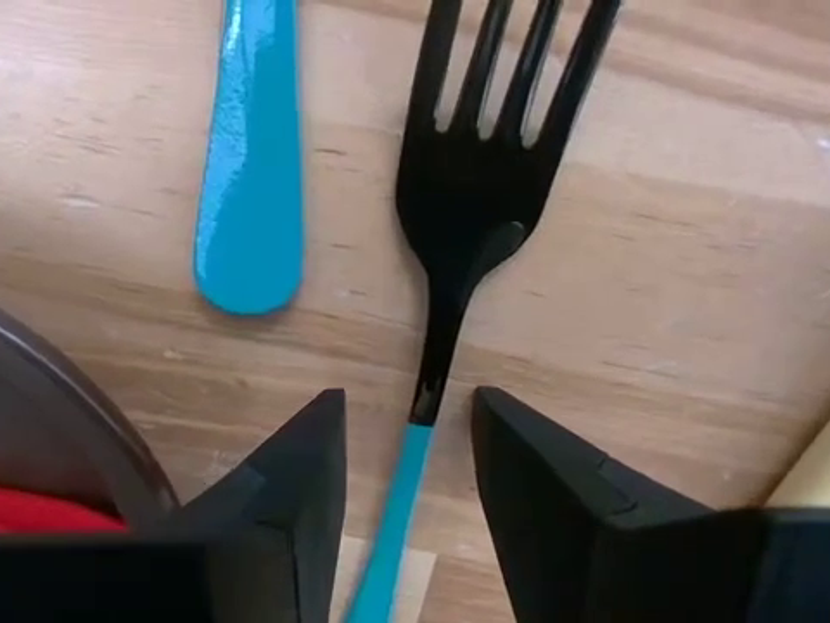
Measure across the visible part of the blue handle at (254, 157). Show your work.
Physical size: about 1.6 cm
Edges: (208, 157), (300, 157)
Size in pixels = 300 - 208 = 92 px
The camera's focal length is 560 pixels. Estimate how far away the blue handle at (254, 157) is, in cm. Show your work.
Depth = focal length * physical size / size in pixels = 560 * 1.6 / 92 = 9.7 cm
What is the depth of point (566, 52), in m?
0.085
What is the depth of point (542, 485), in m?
0.071
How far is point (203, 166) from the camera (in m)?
0.098
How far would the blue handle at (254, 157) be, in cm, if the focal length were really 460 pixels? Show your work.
Depth = focal length * physical size / size in pixels = 460 * 1.6 / 92 = 8.0 cm
